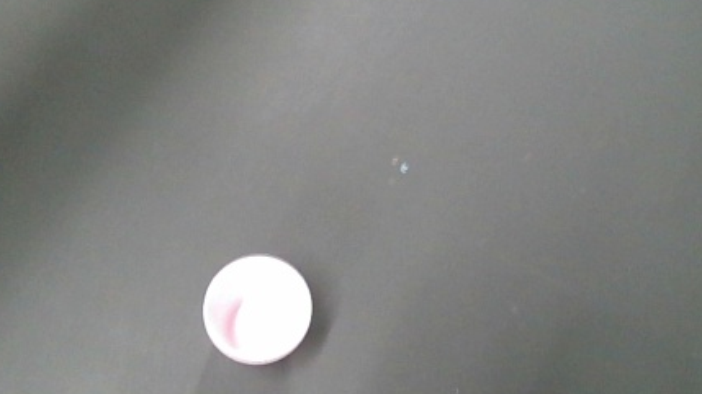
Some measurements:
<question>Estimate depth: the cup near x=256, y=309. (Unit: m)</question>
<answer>The cup near x=256, y=309 sits about 0.498 m away.</answer>
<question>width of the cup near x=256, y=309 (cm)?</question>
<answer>About 7.9 cm across.</answer>
